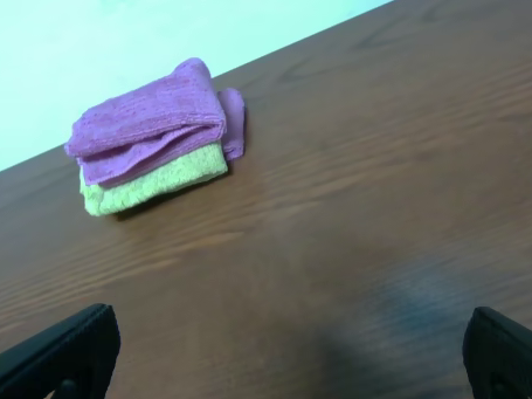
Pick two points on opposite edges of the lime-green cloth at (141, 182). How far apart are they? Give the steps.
Physical span ≈ 14.4 cm
Endpoints: (83, 196), (224, 163)
Span in pixels = √((224 − 83)² + (196 − 163)²) = 145 px
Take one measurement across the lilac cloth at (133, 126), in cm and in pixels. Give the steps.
Physical span ≈ 19.6 cm
Endpoints: (69, 141), (243, 102)
Span in pixels = √((243 − 69)² + (141 − 102)²) = 178 px
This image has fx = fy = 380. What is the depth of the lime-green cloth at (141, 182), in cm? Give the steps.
Distance from the camera = focal length × physical span ÷ span in pixels = 380 × 14.4 ÷ 145 = 37.7 cm
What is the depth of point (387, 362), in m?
0.215
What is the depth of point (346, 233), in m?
0.291
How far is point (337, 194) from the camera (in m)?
0.323
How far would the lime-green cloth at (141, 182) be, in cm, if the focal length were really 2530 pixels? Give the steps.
Distance from the camera = focal length × physical span ÷ span in pixels = 2530 × 14.4 ÷ 145 = 251.3 cm
